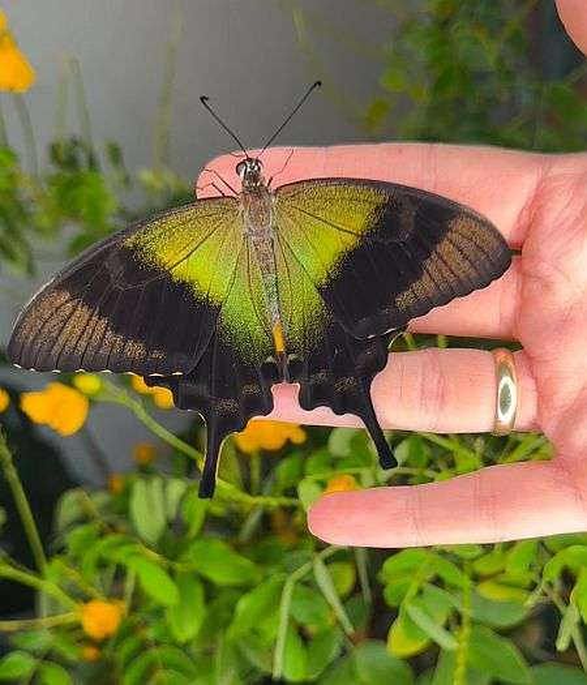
depth at the butterfly ... 320 mm
camera range to the surface at (351, 200) ... 306 mm
nearest pick (the surface at (365, 453), the surface at (393, 201)) ... The surface at (393, 201)
the gold ring camera depth ... 341 mm
the surface at (211, 384) depth ... 324 mm
